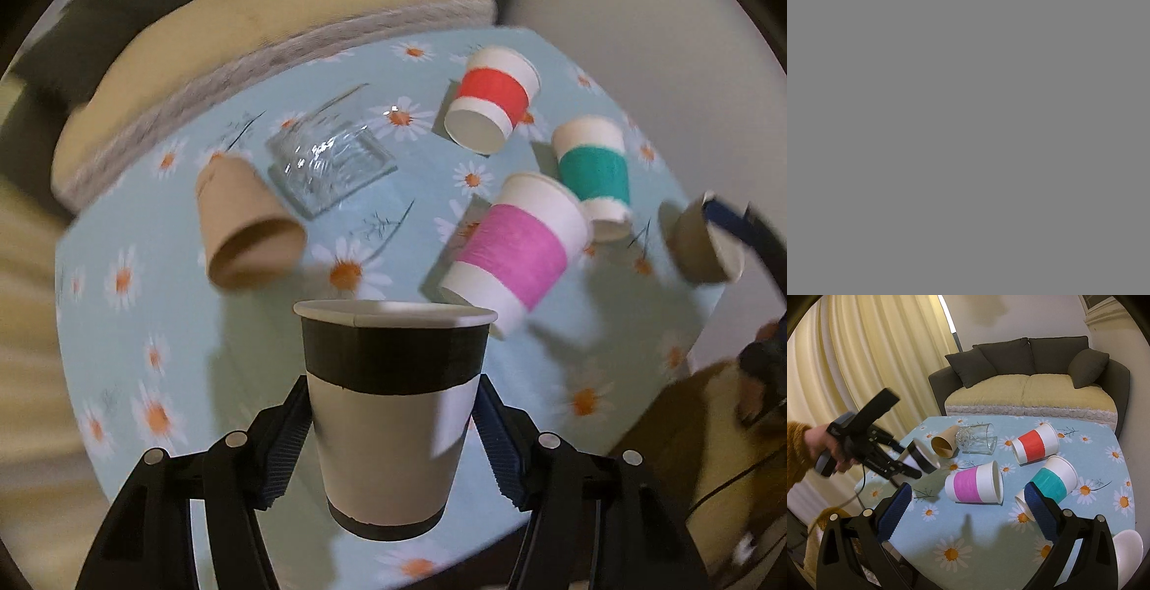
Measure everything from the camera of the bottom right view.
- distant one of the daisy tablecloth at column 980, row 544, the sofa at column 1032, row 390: The sofa
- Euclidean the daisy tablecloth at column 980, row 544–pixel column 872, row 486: 38.6 centimetres
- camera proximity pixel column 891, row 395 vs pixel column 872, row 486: Pixel column 891, row 395
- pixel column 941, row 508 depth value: 25.7 centimetres
